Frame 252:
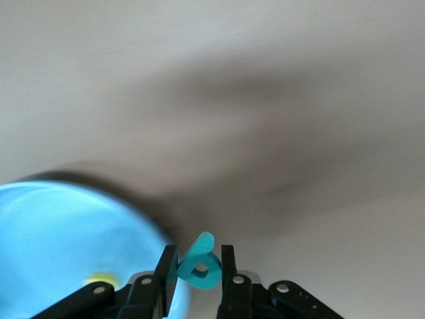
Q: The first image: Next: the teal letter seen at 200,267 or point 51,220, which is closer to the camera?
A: the teal letter seen at 200,267
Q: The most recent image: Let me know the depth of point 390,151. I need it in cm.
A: 18.0 centimeters
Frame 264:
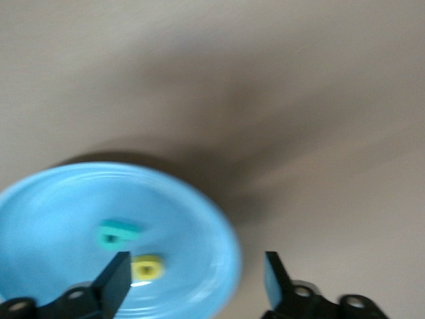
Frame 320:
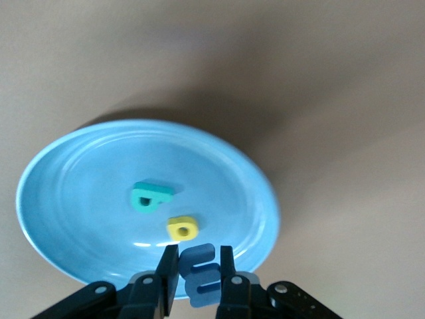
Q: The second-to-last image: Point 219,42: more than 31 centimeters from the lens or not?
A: no
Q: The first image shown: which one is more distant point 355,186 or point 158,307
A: point 355,186
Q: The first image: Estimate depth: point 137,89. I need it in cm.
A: 17.6 centimeters
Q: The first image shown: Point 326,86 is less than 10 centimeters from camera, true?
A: no
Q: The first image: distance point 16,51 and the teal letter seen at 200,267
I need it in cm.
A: 18.6 centimeters
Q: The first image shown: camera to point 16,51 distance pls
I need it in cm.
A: 17.2 centimeters
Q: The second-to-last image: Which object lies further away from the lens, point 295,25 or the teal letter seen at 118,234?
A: the teal letter seen at 118,234
